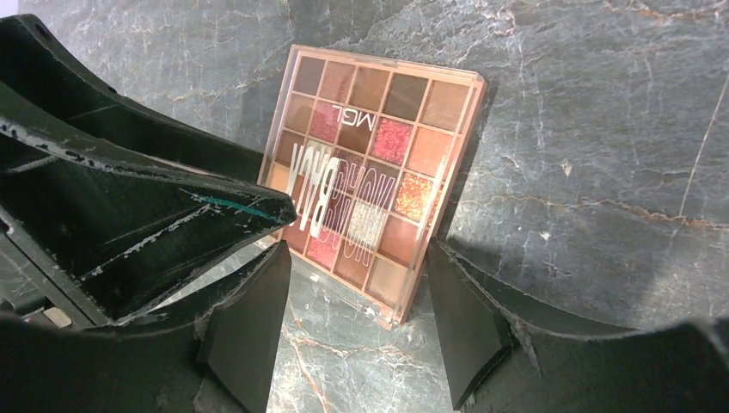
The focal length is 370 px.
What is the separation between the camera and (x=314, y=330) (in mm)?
191

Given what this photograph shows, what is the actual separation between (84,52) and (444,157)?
406mm

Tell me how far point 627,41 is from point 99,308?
19.8cm

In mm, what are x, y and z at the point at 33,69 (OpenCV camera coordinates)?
(-133, -56, 148)

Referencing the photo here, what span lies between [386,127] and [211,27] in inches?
6.51

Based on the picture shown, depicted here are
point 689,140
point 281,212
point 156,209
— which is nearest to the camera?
point 689,140

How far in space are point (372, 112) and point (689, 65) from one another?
108mm

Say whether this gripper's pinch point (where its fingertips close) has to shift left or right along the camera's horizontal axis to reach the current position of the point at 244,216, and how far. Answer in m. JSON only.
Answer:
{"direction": "left", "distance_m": 0.048}

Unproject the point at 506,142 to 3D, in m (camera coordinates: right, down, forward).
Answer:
(0.054, -0.024, 0.138)

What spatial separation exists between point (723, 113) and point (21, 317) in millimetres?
232

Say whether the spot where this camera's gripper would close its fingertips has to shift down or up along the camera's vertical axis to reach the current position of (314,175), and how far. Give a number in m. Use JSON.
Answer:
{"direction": "up", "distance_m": 0.033}

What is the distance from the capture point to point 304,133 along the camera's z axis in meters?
0.189

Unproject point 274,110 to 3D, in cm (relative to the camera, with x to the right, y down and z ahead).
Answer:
(-4.9, -5.5, 20.8)

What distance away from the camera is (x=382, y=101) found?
162 mm

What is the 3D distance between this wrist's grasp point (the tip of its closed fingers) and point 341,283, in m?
0.037

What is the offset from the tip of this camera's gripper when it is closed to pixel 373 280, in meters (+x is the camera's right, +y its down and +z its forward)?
(0.007, 0.016, 0.019)

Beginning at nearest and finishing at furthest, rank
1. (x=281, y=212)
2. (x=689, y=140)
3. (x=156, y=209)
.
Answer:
(x=689, y=140) → (x=156, y=209) → (x=281, y=212)

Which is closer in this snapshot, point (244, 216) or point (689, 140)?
point (689, 140)

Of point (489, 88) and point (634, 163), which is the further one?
point (489, 88)

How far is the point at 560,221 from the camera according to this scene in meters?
0.128

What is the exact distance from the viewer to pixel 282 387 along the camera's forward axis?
20.4 cm

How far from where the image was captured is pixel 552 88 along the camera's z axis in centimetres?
13.0

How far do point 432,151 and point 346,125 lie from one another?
0.149ft

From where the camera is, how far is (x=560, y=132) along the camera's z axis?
0.420 ft

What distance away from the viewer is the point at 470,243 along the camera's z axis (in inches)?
5.73

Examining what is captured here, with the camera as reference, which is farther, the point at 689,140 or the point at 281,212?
the point at 281,212

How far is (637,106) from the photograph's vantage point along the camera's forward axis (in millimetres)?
116
